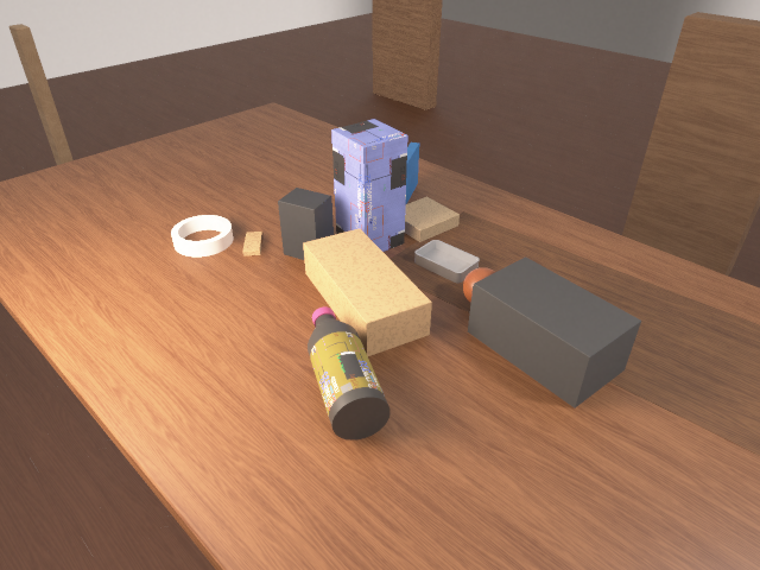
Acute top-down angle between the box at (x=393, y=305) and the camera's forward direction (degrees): 28
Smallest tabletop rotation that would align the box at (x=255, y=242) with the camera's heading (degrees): 5
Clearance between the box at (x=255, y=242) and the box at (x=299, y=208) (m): 0.038
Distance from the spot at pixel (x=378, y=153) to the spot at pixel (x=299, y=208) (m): 0.145
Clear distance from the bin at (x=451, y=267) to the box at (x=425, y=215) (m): 0.029
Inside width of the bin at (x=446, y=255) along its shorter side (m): 0.052
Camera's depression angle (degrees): 36
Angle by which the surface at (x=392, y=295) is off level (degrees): 0
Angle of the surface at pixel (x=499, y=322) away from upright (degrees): 0
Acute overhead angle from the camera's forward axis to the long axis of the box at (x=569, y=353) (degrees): 39
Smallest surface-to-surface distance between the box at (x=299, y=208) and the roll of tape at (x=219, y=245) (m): 0.098
